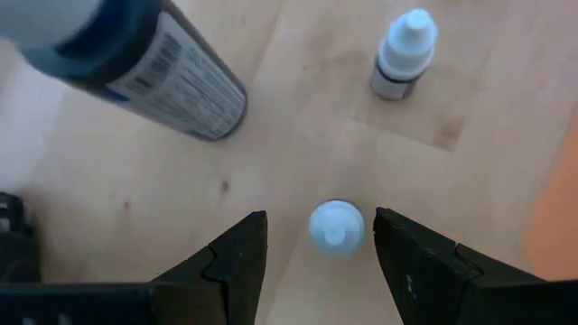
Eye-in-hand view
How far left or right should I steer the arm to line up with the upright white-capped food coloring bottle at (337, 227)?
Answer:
4 mm right
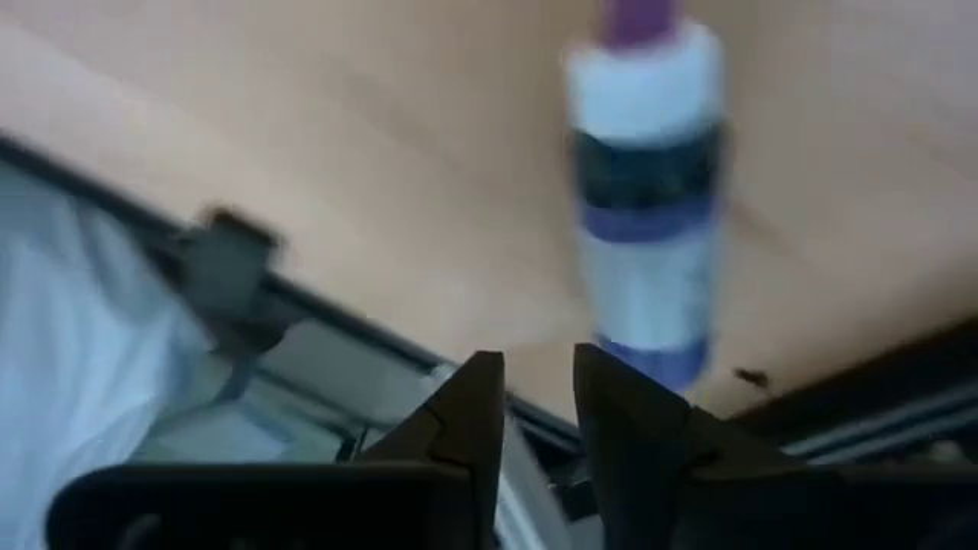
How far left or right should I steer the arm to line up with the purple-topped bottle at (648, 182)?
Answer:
21 mm right
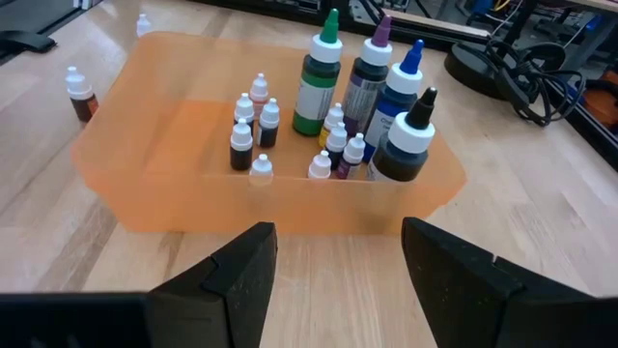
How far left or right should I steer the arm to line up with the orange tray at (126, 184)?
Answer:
115 mm left
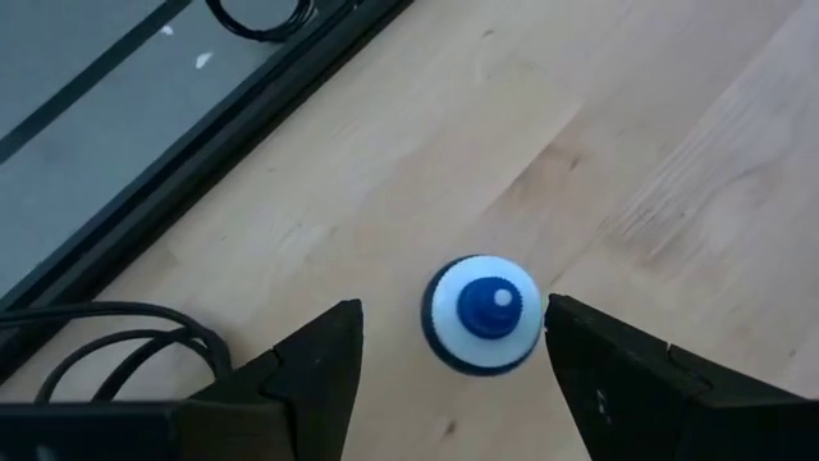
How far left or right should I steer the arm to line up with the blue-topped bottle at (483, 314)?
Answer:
6 mm right
